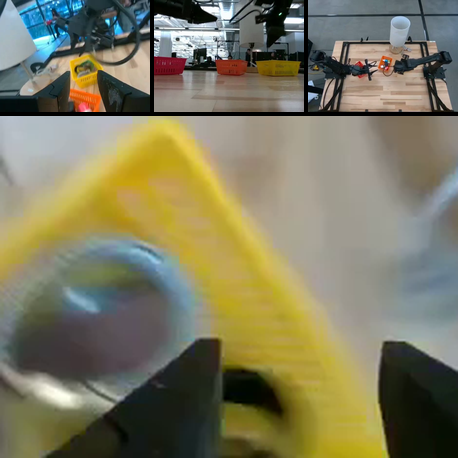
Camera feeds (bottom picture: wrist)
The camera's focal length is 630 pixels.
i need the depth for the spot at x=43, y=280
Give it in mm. The depth is 168 millimeters.
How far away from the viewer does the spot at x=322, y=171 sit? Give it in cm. I'd say 26 centimeters.
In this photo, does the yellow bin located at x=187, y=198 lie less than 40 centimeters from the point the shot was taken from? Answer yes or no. yes
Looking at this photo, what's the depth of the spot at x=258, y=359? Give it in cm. Roughly 23 centimeters.
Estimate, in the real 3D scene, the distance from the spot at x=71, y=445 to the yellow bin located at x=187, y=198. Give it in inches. Close to 5 inches.
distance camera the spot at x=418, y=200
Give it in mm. 286 millimeters from the camera.
